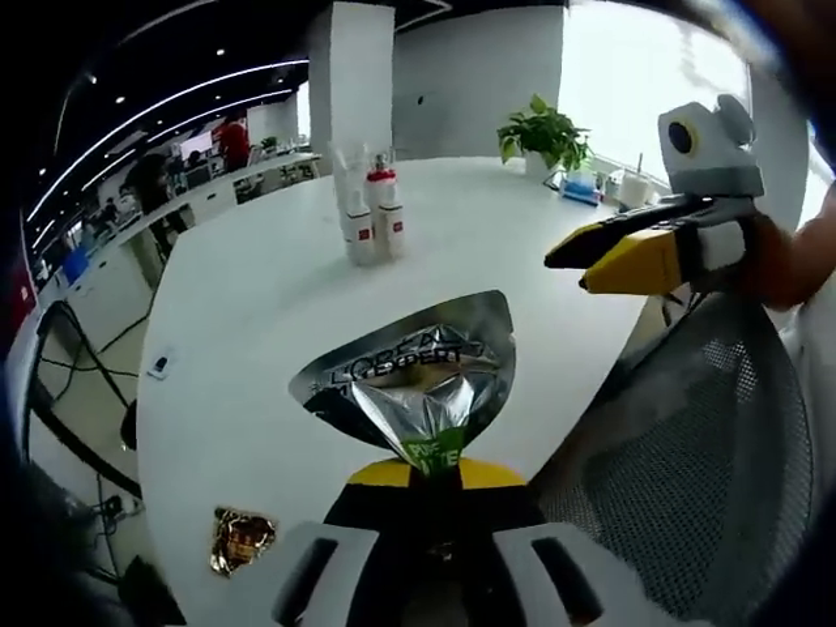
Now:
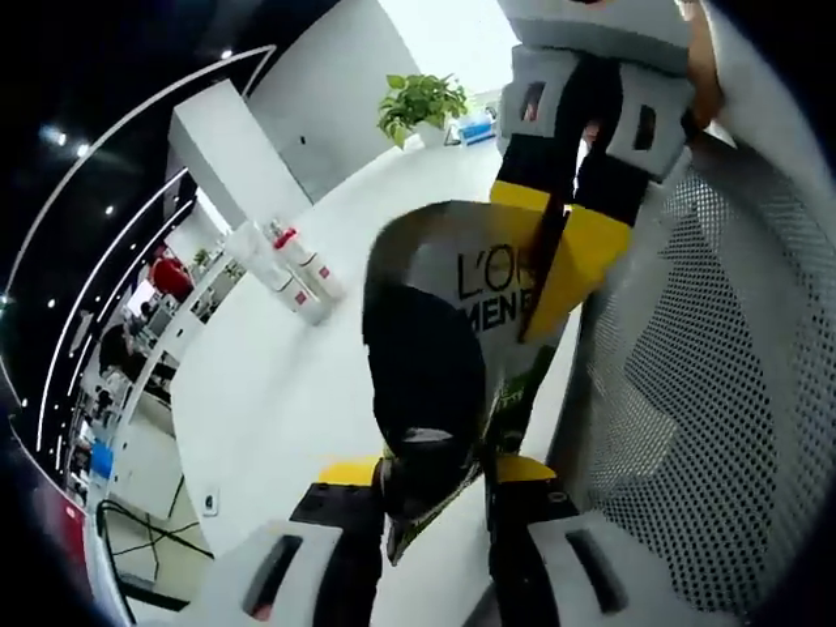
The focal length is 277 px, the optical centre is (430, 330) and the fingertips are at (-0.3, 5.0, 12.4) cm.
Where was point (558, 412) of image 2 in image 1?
[543, 463]
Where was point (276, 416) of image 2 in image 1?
[276, 324]
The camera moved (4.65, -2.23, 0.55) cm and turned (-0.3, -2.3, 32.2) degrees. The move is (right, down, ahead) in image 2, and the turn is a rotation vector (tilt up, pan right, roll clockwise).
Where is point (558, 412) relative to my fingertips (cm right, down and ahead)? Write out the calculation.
Same point in image 1: (543, 463)
Lens distortion: too large to triangulate
Depth ≈ 17.8 cm
Right of the camera ≈ 9.2 cm
Down from the camera ≈ 5.8 cm
Offset = (right, down, depth) − fingertips = (9.2, 5.8, 17.8) − (-0.3, 5.0, 12.4) = (9.5, 0.8, 5.4) cm
Between the fingers? no
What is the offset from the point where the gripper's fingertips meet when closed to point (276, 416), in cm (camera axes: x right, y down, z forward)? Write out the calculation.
Same point in image 1: (276, 324)
Lens distortion: too large to triangulate
Depth ≈ 30.2 cm
Right of the camera ≈ -19.7 cm
Down from the camera ≈ 10.9 cm
Offset = (right, down, depth) − fingertips = (-19.7, 10.9, 30.2) − (-0.3, 5.0, 12.4) = (-19.4, 5.9, 17.8) cm
Between the fingers? no
